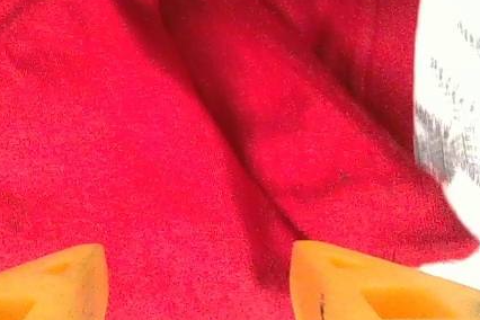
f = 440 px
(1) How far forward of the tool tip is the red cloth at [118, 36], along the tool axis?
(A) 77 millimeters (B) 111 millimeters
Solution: (B)
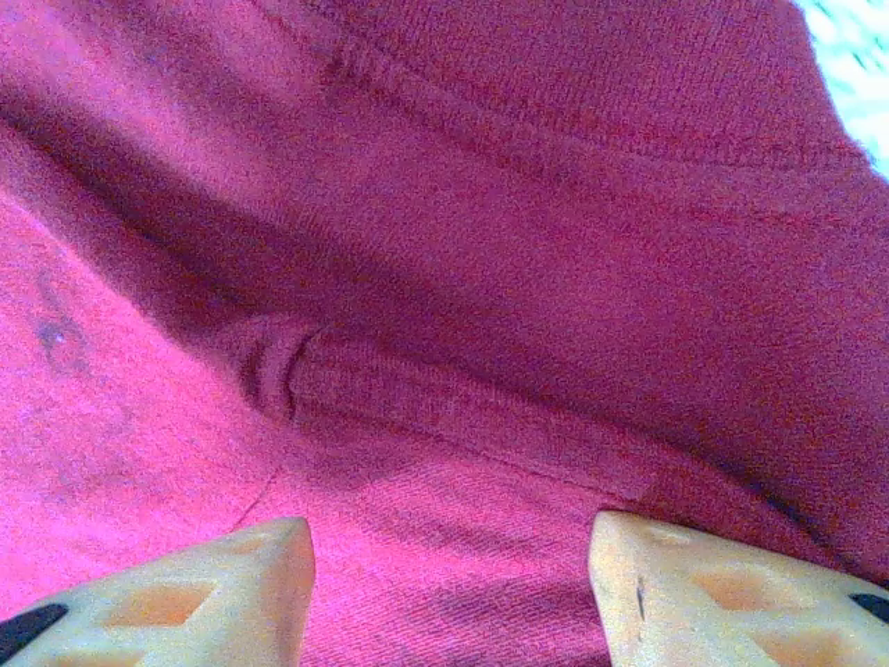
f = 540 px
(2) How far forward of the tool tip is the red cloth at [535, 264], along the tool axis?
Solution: 14 millimeters
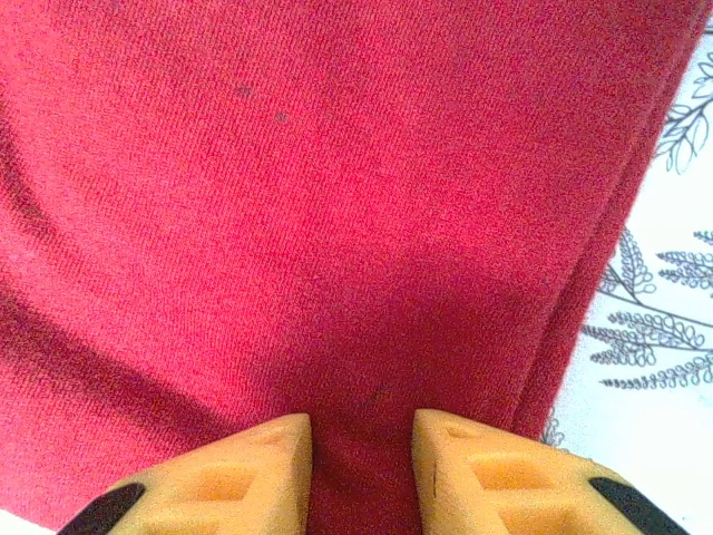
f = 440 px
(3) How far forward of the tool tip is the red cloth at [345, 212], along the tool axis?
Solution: 13 millimeters
